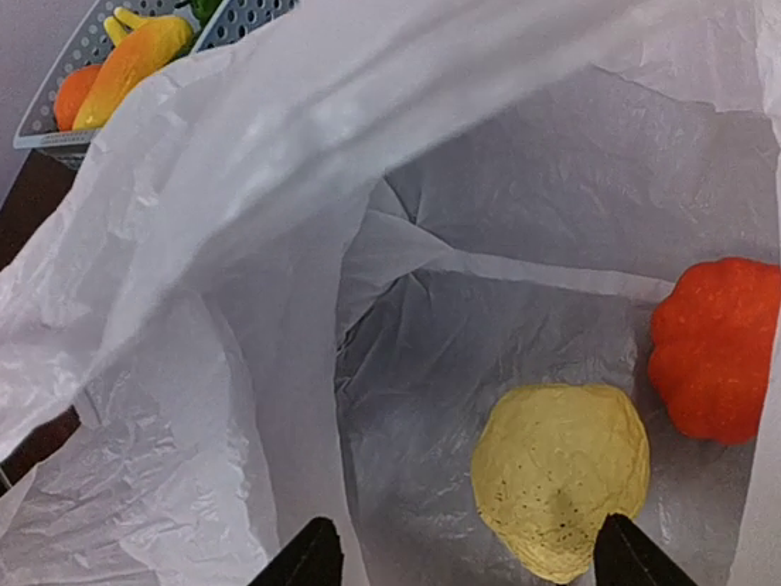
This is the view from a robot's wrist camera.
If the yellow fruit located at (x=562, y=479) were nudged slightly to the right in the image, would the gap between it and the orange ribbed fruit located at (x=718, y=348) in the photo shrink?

Yes

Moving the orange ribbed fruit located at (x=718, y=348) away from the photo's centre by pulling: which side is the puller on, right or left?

Right

